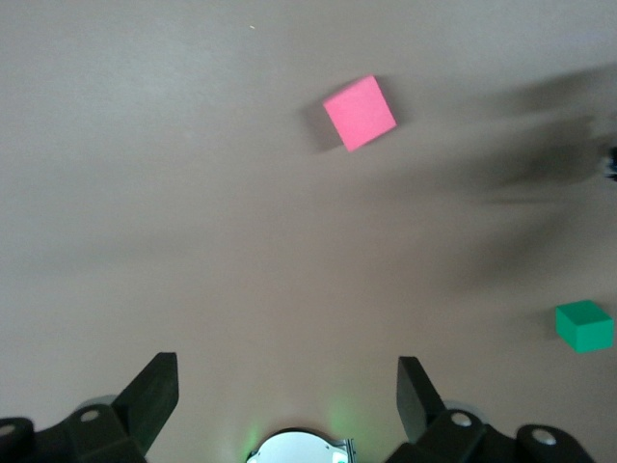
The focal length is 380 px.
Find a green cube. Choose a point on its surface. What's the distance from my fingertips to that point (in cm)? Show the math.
Where the fingertips would meet: pixel (288, 377), depth ~ 16.4 cm
Green cube: pixel (582, 326), depth ~ 51.5 cm
Forward = object depth - fingertip depth = 51.5 - 16.4 = 35.1 cm
Right of the fingertips ~ 38.8 cm
Down from the fingertips ~ 6.4 cm
Total distance = sqrt(forward**2 + right**2 + down**2) = sqrt(35.1**2 + 38.8**2 + 6.4**2) = 52.7 cm
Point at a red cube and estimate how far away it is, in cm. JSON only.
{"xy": [360, 113], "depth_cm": 40.5}
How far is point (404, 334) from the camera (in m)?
0.58
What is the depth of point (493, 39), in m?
0.42
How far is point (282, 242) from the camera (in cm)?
52.6
